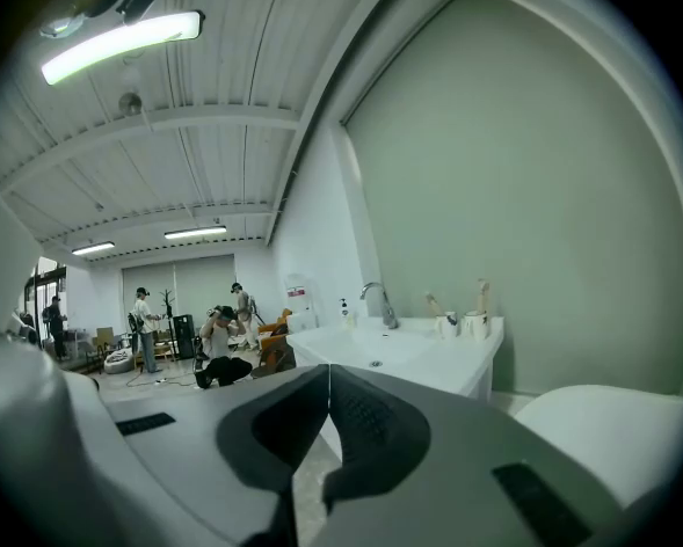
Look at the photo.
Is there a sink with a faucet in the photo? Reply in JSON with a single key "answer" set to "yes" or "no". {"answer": "yes"}
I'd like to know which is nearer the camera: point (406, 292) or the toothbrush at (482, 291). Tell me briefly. It's the toothbrush at (482, 291).
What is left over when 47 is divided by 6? 5
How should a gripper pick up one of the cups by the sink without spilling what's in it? Grip the cup gently around its sides and keep it upright while lifting it slowly.
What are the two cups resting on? The edge of the white sink
